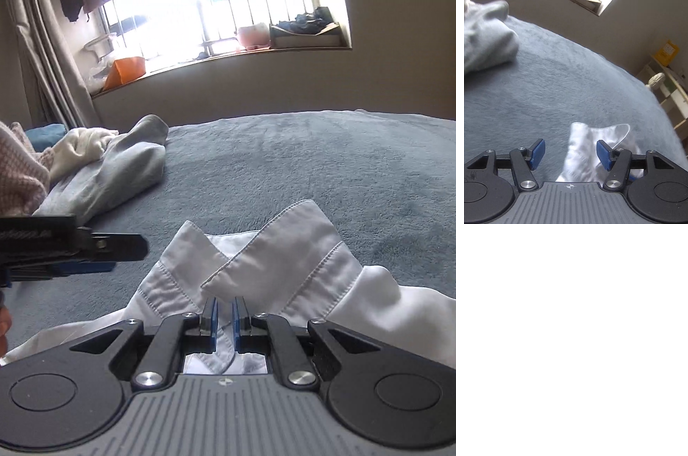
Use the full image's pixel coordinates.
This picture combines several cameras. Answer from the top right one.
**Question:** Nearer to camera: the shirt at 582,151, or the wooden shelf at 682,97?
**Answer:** the shirt

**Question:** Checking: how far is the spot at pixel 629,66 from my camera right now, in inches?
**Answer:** 54.9 inches

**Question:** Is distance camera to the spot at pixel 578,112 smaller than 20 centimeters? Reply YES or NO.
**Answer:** NO

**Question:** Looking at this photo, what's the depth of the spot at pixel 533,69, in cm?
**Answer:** 26.7 centimeters

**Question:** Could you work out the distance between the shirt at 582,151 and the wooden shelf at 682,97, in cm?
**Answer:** 124.4 centimeters

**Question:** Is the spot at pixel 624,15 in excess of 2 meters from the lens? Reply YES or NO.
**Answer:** NO

